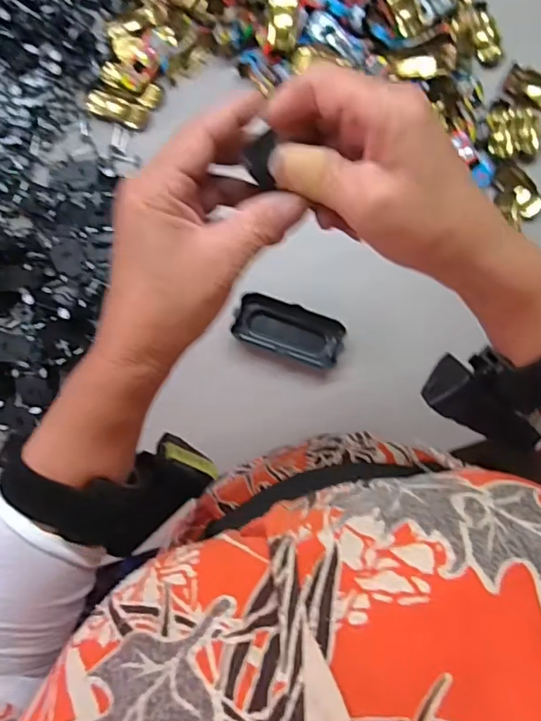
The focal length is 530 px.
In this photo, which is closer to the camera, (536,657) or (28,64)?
(536,657)

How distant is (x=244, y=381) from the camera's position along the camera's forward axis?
0.536 metres

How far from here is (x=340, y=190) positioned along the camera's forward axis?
0.232 m

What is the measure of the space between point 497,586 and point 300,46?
20.19 inches

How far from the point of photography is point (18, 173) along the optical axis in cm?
54.1

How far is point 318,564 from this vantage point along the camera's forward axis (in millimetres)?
223

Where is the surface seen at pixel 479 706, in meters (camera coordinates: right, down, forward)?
(0.063, 0.104, 0.157)

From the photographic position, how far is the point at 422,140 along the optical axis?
216 millimetres

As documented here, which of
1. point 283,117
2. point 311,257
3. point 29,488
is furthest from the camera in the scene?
point 311,257

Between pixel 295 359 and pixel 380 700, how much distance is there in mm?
391

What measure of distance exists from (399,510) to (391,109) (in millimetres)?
171

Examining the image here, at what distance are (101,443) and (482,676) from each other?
0.609 ft

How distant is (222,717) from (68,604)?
144 millimetres

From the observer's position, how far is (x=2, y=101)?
1.723 feet

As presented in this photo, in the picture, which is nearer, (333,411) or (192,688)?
(192,688)

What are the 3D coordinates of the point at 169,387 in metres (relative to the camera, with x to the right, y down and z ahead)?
(-0.094, 0.026, 0.511)

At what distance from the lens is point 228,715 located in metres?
0.179

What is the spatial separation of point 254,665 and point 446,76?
0.568 metres

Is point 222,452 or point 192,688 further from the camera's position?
point 222,452

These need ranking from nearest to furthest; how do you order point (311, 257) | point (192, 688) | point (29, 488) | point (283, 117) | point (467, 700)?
point (467, 700) → point (192, 688) → point (283, 117) → point (29, 488) → point (311, 257)

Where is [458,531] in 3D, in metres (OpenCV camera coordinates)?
(0.076, 0.069, 0.211)

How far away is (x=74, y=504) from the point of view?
26.6 centimetres

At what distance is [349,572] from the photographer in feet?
0.701
